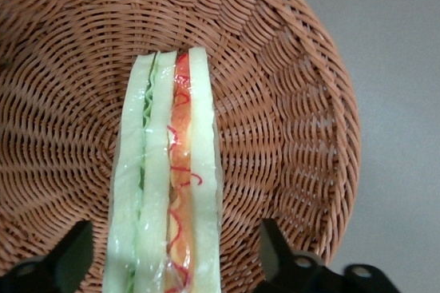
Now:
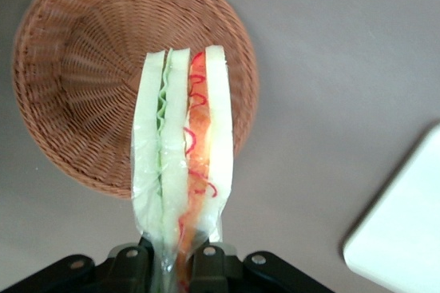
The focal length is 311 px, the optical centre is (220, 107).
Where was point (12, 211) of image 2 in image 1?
out of view
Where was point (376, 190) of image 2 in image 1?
out of view
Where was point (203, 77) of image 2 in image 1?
moved
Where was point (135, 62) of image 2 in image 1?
hidden
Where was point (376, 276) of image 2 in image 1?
out of view
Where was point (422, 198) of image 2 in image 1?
out of view
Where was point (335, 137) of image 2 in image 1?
[435, 264]
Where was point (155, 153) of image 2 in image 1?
moved
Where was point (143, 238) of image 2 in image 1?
on the gripper
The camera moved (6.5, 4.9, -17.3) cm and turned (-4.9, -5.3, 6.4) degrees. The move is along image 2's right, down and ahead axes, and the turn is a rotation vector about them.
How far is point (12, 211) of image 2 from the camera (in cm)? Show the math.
In image 1: out of view, so can't triangulate
Estimated depth ≈ 47.3 cm
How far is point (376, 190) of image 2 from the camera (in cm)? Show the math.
In image 1: out of view, so can't triangulate
Estimated depth ≈ 45.3 cm
